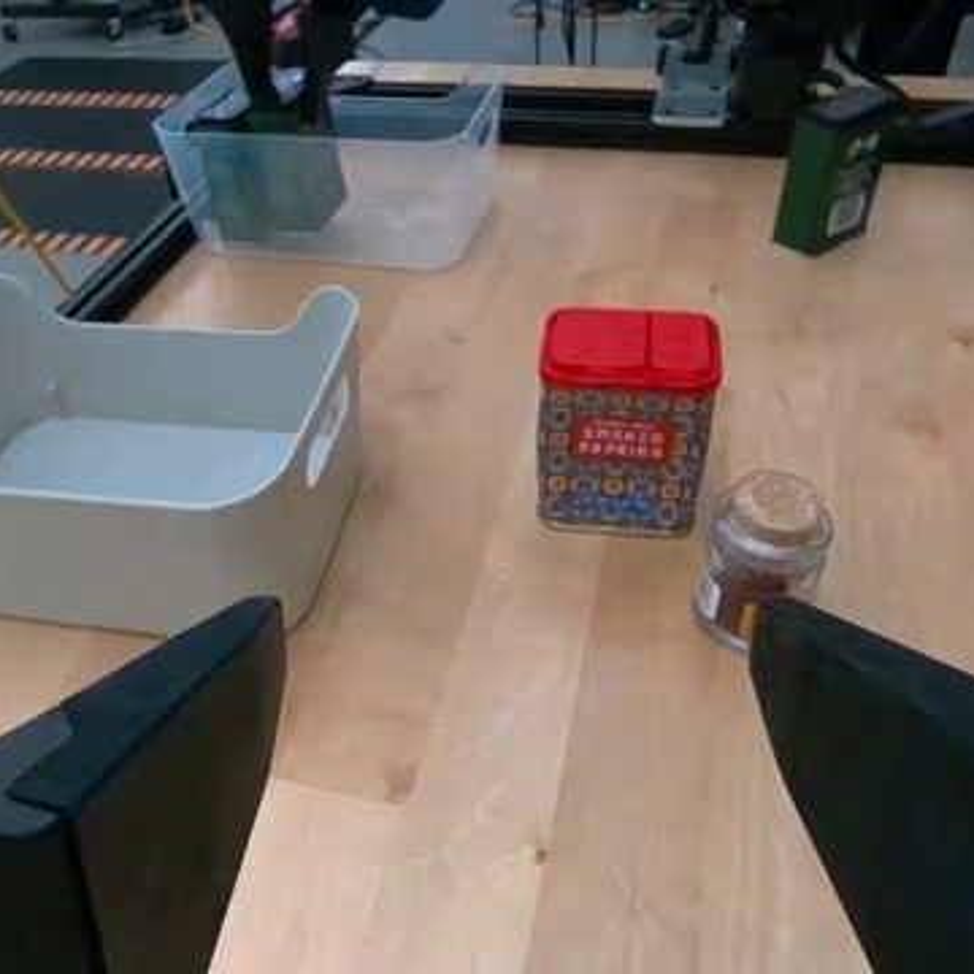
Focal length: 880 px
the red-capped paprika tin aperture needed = 63 mm.
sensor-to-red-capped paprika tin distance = 317 mm.
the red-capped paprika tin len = 88 mm.
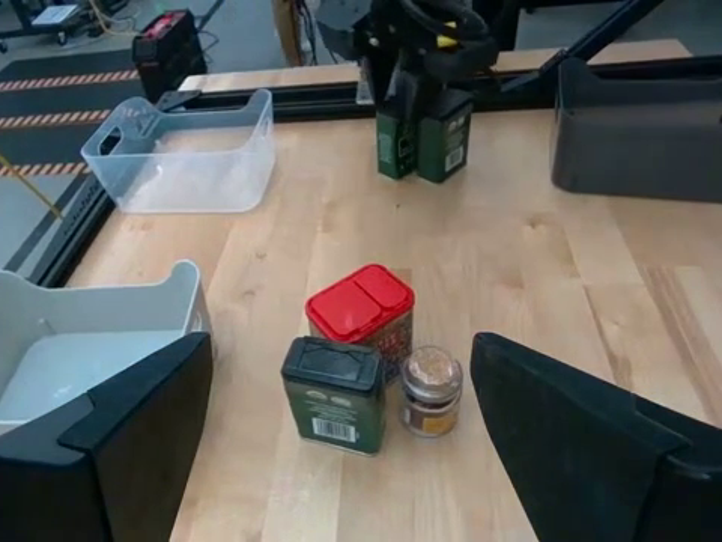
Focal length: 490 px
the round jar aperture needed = 35 mm.
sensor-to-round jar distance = 303 mm.
